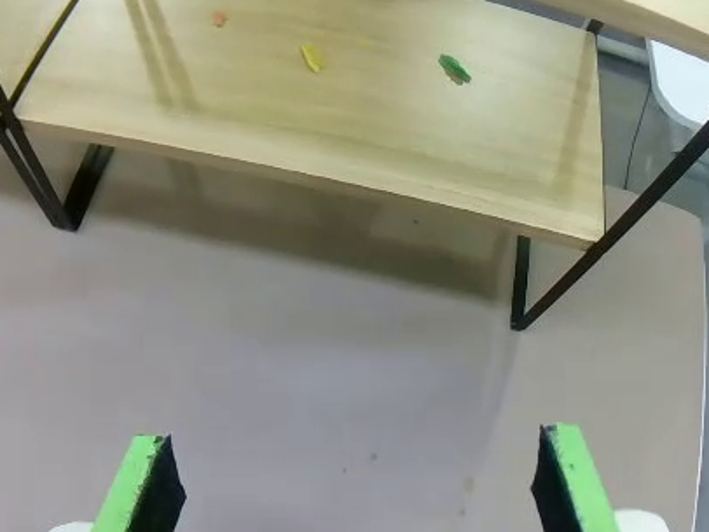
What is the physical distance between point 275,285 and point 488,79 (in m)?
0.24

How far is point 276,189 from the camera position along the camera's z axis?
0.56m

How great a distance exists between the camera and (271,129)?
14.65 inches

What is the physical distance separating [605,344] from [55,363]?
18.68 inches

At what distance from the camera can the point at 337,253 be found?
1.785 ft

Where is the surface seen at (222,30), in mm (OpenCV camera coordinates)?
(-88, -158, 398)

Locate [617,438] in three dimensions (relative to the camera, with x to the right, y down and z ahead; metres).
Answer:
(0.228, 0.150, 0.504)

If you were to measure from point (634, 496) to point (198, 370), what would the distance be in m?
0.38

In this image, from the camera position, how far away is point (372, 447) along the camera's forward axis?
0.48 metres

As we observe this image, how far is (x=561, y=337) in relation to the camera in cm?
53.5

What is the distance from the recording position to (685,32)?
22.3cm

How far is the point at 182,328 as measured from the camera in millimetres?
501

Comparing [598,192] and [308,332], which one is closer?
[598,192]

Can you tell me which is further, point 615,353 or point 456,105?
point 615,353

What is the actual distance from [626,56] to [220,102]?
5.713 feet

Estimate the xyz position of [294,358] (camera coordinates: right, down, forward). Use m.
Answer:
(-0.048, 0.074, 0.503)

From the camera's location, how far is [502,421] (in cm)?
50.1

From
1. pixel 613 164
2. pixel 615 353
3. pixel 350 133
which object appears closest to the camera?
pixel 350 133

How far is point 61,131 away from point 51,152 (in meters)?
0.15

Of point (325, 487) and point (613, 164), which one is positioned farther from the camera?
point (613, 164)

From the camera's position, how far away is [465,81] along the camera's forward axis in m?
0.40

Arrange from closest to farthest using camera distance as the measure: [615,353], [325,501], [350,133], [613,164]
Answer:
[350,133] < [325,501] < [615,353] < [613,164]

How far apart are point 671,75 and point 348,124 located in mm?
528
